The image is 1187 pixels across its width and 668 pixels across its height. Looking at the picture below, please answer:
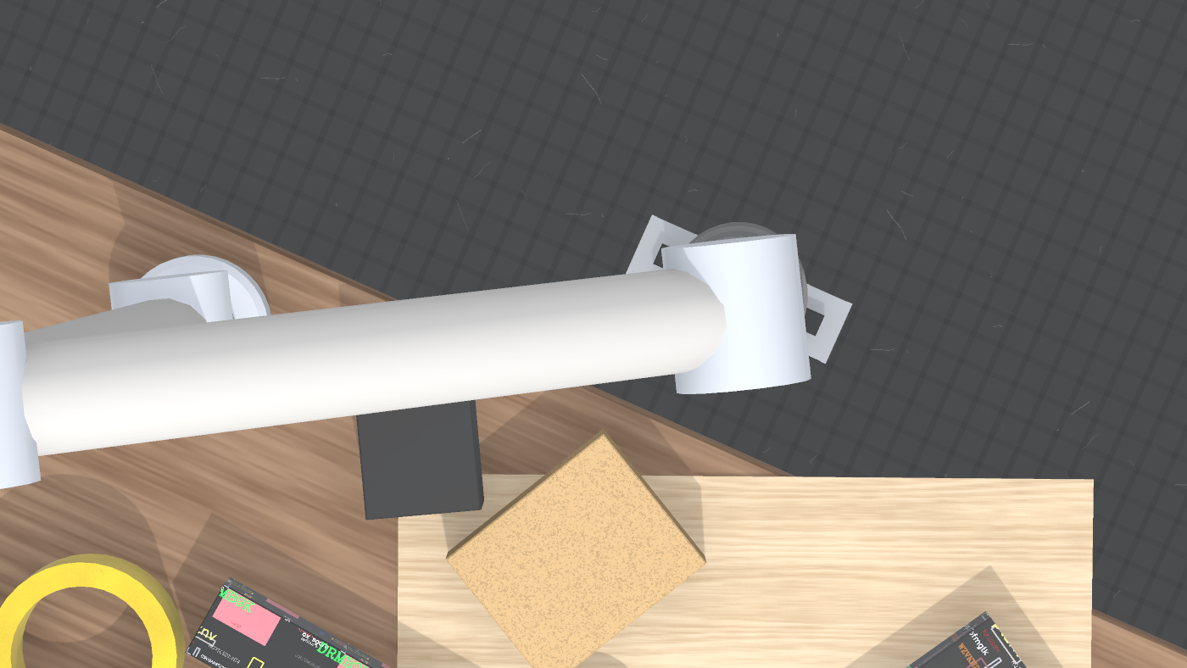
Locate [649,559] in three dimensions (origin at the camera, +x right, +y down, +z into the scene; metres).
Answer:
(0.030, 0.120, 2.389)

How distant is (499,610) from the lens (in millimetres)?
2391

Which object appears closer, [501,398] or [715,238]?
[715,238]

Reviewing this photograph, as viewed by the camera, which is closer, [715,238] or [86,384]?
[86,384]

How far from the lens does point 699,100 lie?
129.15 inches

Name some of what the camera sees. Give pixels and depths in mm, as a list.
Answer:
- cube (420, 460): 2368 mm

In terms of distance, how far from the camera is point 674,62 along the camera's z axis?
327.9 cm

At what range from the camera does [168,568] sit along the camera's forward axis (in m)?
2.435

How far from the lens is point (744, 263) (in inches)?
78.61

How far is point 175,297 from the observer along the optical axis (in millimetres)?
2261

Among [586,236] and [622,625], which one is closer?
[622,625]

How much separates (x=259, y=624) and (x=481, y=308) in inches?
19.64

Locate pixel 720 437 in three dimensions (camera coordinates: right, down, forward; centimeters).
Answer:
(9.3, 7.7, 329.3)

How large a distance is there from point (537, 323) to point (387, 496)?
435 mm

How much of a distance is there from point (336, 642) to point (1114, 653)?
42.4 centimetres

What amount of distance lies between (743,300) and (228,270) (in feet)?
1.559

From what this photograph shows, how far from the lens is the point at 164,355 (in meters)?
1.866

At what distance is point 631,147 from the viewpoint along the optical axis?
3.282 metres
